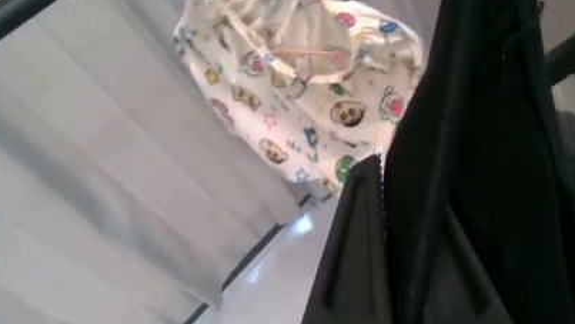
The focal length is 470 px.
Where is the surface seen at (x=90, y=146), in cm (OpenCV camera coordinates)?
(-51.2, -3.9, 130.7)

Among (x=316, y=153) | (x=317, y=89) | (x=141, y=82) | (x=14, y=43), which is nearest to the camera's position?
(x=317, y=89)

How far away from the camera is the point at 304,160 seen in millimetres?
761

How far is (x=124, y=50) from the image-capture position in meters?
1.282

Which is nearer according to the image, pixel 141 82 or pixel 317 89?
pixel 317 89

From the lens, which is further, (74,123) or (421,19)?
(421,19)

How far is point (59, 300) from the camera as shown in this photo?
1.395 meters

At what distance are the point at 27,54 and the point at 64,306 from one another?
2.345 feet

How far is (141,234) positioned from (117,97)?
16.93 inches

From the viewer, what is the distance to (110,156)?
1.351 m

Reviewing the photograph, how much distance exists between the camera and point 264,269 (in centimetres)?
165.6

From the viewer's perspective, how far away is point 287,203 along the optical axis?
1.704m

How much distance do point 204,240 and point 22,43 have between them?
791 mm

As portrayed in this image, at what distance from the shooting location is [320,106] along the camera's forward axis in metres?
0.664

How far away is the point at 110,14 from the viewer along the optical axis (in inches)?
48.64

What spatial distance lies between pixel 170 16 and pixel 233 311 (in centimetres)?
95.0

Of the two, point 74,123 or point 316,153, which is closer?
point 316,153

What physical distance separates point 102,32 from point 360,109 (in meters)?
0.831

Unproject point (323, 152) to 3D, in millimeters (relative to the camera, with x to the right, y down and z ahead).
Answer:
(61, -15, 746)

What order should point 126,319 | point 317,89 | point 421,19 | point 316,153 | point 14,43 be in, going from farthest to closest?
point 421,19 > point 126,319 > point 14,43 > point 316,153 > point 317,89

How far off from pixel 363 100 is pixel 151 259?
3.462ft

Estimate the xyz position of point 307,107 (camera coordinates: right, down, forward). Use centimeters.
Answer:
(3.2, -7.7, 67.4)

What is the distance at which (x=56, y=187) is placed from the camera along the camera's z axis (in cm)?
128.3
